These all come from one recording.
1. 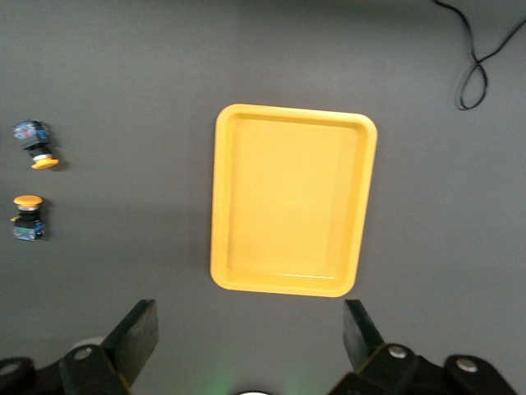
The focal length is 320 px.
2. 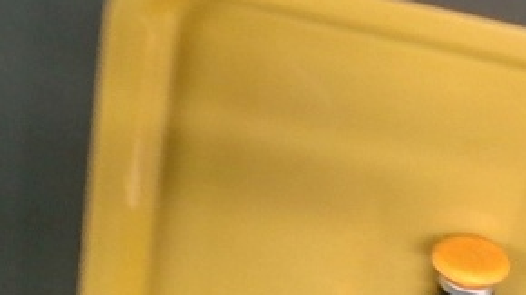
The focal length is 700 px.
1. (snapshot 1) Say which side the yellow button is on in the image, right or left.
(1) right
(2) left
(2) left
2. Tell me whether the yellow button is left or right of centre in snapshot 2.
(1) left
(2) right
(2) right
